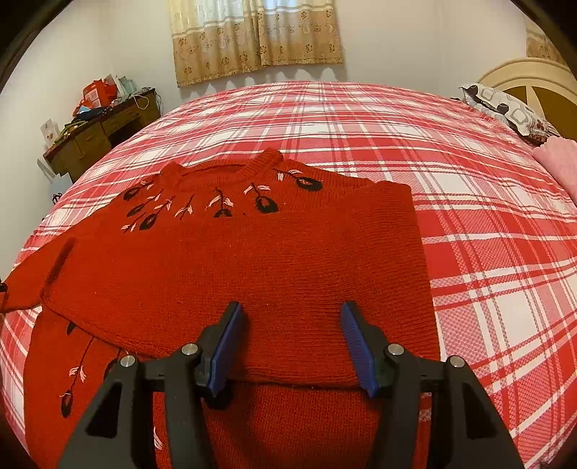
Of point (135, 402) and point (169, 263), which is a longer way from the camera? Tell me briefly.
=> Farther: point (169, 263)
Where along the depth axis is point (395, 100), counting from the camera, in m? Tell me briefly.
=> 0.508 m, roughly.
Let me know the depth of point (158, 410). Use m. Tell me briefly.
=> Depth: 0.080 m.
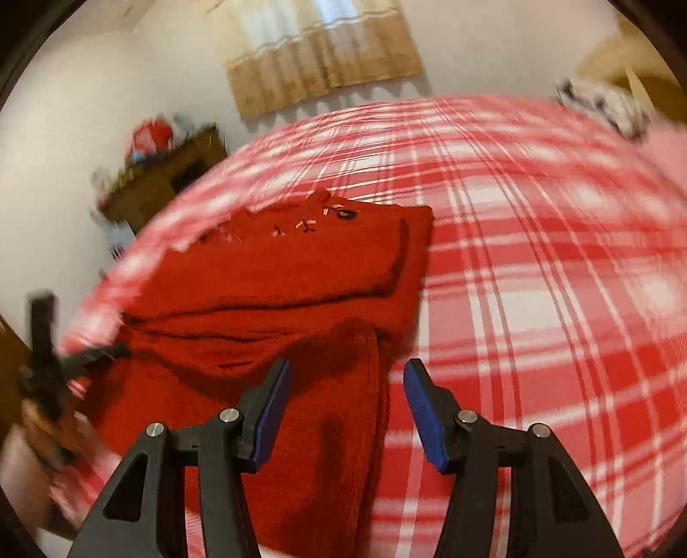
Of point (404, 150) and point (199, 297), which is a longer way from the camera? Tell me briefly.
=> Farther: point (404, 150)
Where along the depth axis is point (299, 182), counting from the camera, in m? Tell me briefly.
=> 0.409 m, roughly.
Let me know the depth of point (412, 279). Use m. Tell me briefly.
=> Depth: 0.191 m.
